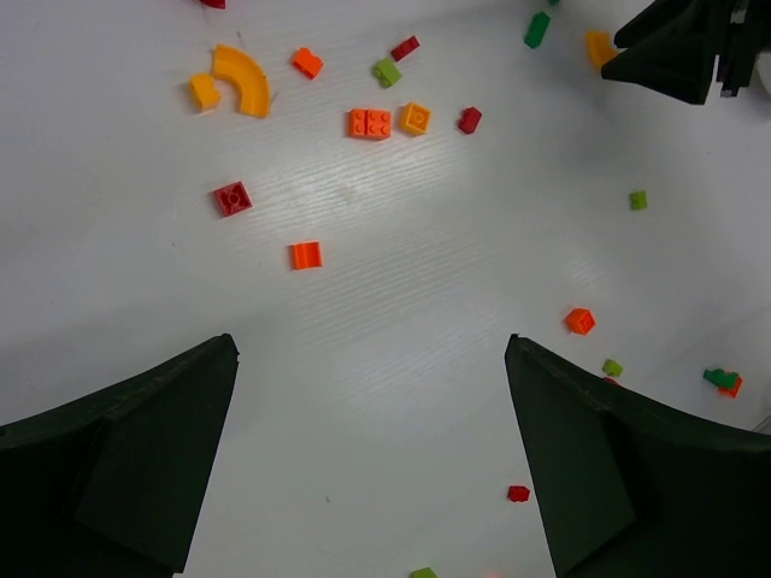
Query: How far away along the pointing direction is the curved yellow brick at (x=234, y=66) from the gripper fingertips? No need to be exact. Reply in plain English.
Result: Along the tool axis, the curved yellow brick at (x=234, y=66) sits beyond the tool tip by 7 inches.
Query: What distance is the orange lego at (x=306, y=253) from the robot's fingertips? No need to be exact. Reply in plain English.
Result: Measured from the fingertips, the orange lego at (x=306, y=253) is 6 inches away.
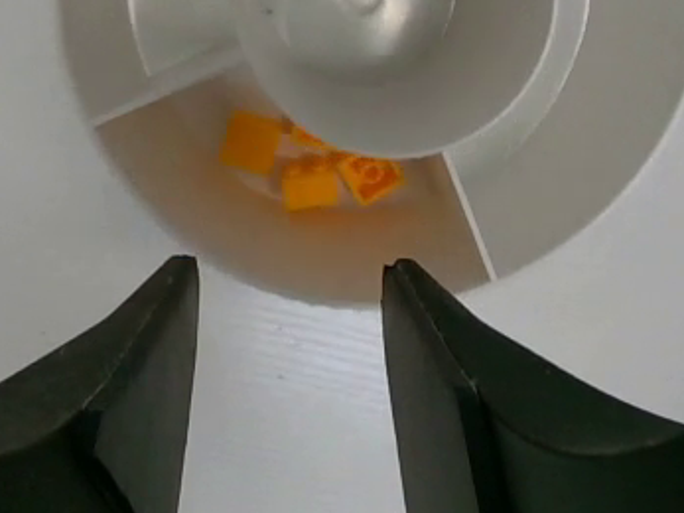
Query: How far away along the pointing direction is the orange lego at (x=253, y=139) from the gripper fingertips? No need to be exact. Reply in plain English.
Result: Along the tool axis, the orange lego at (x=253, y=139) sits beyond the tool tip by 3 inches.
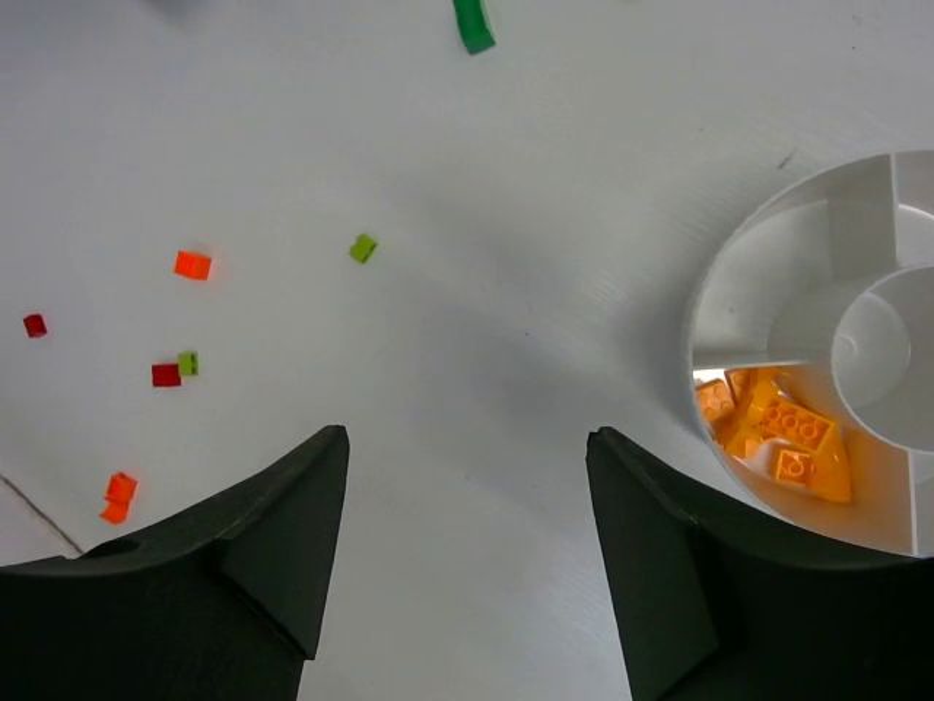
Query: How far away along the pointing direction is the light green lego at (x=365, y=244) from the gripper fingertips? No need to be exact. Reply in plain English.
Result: Along the tool axis, the light green lego at (x=365, y=244) sits beyond the tool tip by 8 inches.
